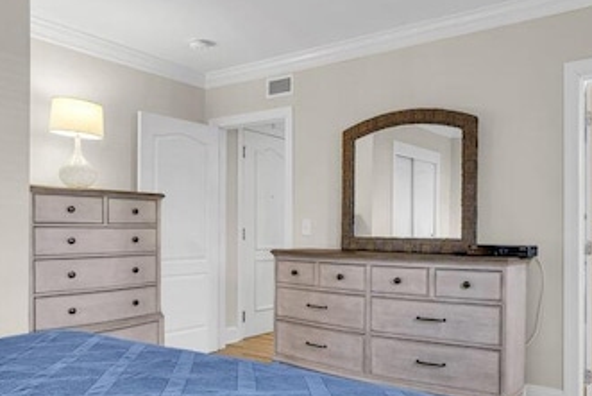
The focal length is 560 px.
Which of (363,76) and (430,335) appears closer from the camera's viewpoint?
(430,335)

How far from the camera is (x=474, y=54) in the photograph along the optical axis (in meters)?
3.86

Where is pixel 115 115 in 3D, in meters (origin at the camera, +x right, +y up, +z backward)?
(-1.49, 0.67, -4.87)

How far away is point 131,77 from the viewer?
4.98 m

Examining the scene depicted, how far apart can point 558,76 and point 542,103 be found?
0.59 feet

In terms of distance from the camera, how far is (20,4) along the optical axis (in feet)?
11.2

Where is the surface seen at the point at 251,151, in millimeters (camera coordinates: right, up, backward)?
(-465, 479, -6124)

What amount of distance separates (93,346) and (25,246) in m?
1.82

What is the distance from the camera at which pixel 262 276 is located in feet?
20.6

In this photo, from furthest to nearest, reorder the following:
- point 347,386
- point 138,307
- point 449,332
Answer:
point 138,307
point 449,332
point 347,386

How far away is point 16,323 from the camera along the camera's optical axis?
10.8ft

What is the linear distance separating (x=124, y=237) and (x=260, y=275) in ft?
7.88

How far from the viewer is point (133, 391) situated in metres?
1.29

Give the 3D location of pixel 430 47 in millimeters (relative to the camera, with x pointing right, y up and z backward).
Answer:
(969, 1066, -4090)

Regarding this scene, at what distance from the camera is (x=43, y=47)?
4397 millimetres

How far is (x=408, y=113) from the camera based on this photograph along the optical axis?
4.10 m

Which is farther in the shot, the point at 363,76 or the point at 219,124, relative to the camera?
the point at 219,124

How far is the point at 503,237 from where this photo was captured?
362 cm

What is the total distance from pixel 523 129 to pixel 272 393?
2918 mm

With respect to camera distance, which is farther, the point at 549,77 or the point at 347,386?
the point at 549,77

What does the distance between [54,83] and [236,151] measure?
1.93m

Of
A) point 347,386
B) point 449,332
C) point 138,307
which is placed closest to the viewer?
point 347,386

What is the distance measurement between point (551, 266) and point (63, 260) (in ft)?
10.2
